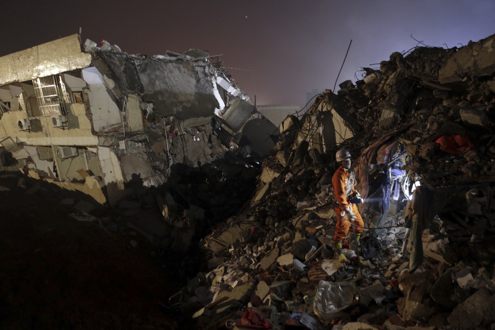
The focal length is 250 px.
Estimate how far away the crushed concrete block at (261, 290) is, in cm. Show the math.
Endpoints: (265, 282), (255, 294)
Physical size ≈ 25.5 cm
Size in the image = √((265 - 255)² + (294 - 282)²) = 16 px
Distance = focal length · physical size / size in the image = 250 · 25.5 / 16 = 398.4 cm
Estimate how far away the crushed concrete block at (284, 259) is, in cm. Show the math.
Endpoints: (276, 261), (293, 256)
Physical size ≈ 30.4 cm
Size in the image = √((293 - 276)² + (261 - 256)²) = 18 px
Distance = focal length · physical size / size in the image = 250 · 30.4 / 18 = 422.2 cm
